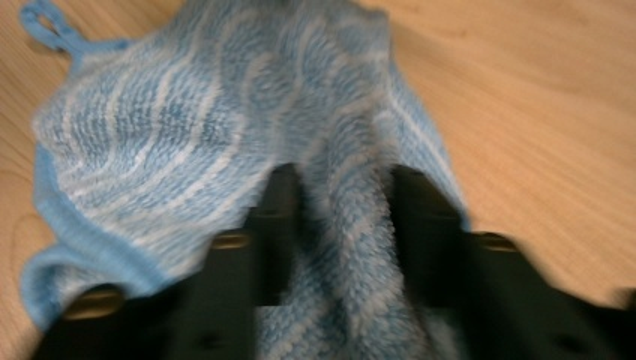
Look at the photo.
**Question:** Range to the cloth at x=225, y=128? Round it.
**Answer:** About 5 inches

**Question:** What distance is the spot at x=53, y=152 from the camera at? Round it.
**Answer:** About 5 inches

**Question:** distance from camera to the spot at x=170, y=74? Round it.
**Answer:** About 5 inches

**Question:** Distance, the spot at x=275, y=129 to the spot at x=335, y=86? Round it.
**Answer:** About 1 inch

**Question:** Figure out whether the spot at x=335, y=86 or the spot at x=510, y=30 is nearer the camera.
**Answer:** The spot at x=335, y=86

